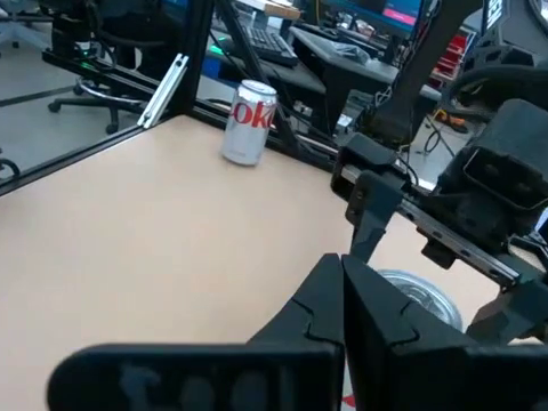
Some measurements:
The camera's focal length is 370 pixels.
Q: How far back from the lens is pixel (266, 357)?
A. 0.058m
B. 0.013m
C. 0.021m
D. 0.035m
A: D.
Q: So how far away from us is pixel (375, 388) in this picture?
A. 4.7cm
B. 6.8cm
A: B.
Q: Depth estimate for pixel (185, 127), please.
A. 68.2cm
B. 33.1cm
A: A.
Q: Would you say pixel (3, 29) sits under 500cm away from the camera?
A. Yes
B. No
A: A.
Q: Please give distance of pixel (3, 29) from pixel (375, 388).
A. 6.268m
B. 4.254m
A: B.
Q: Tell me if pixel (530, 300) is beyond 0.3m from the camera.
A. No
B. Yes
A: A.
